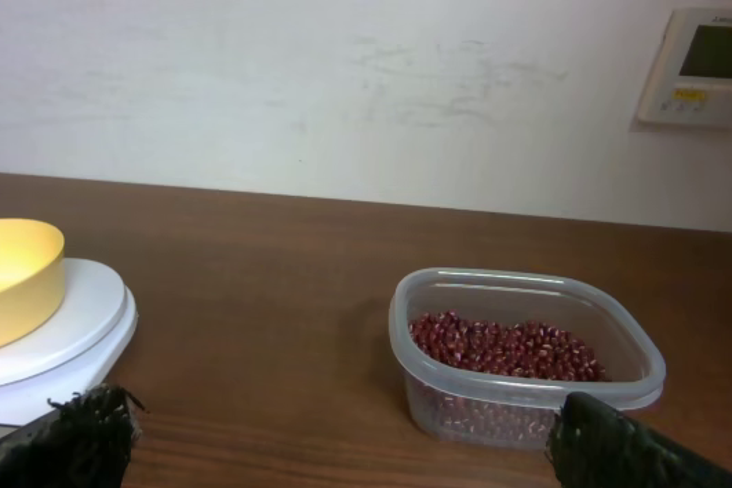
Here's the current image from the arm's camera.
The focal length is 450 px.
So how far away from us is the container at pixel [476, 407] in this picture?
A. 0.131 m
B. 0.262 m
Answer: B
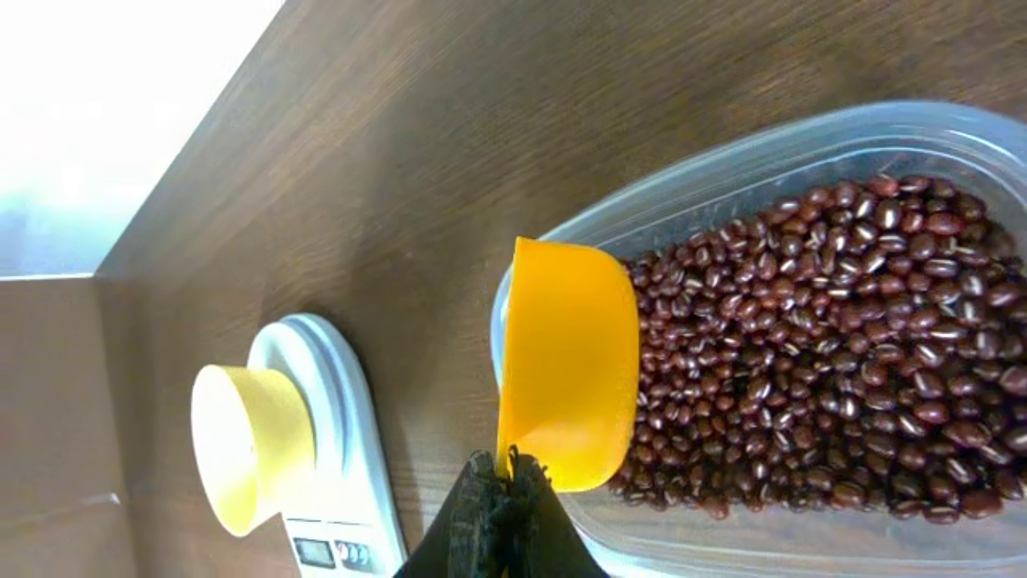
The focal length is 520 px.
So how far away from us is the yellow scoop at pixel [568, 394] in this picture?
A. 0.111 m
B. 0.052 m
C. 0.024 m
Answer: A
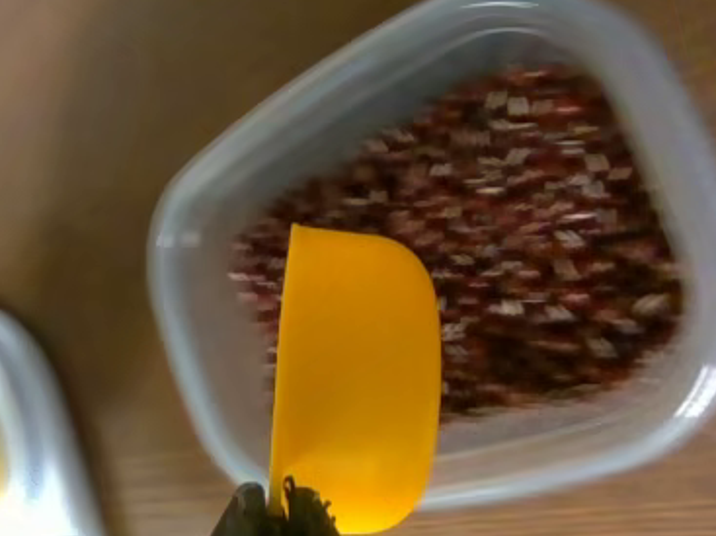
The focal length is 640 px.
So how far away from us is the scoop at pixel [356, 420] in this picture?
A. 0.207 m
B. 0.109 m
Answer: B
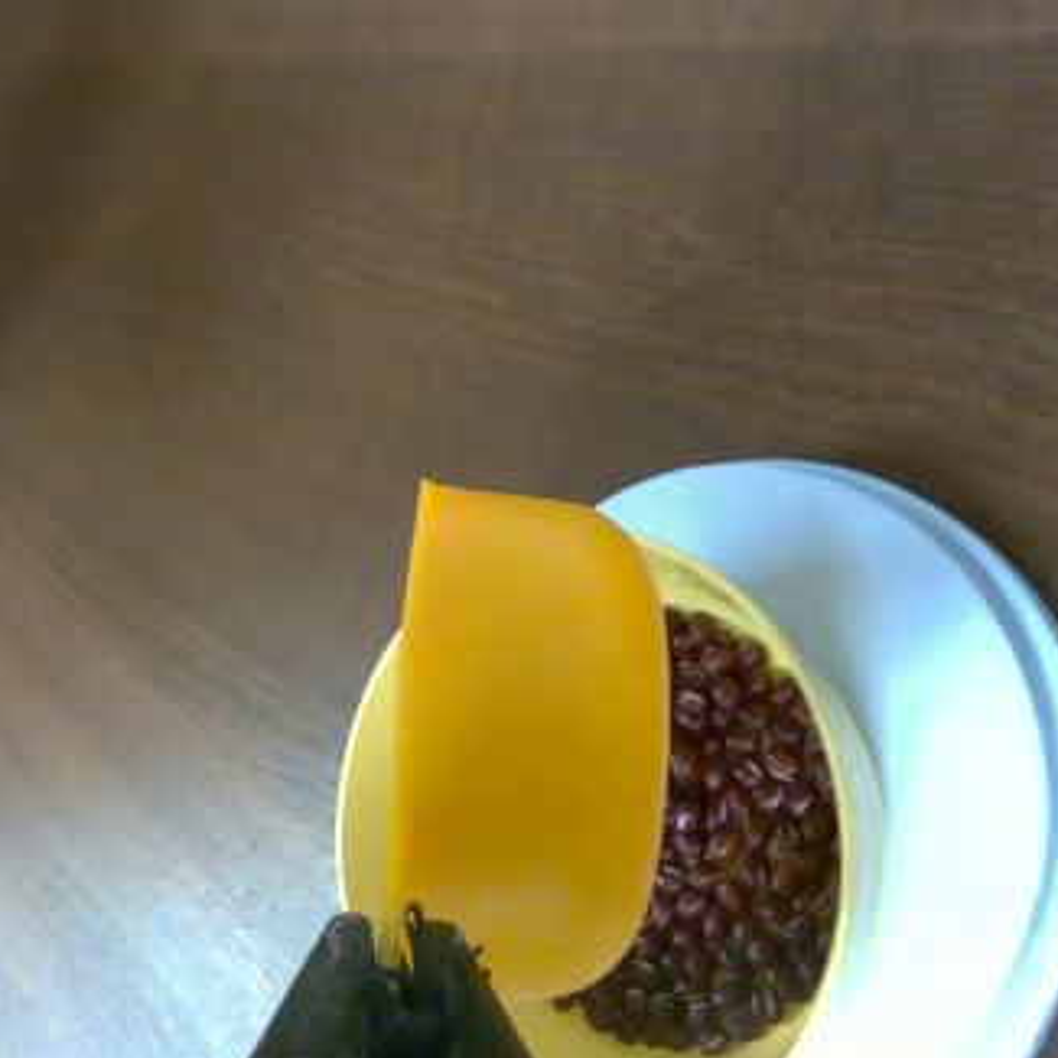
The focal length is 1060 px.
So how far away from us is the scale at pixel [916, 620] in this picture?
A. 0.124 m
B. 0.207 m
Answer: B
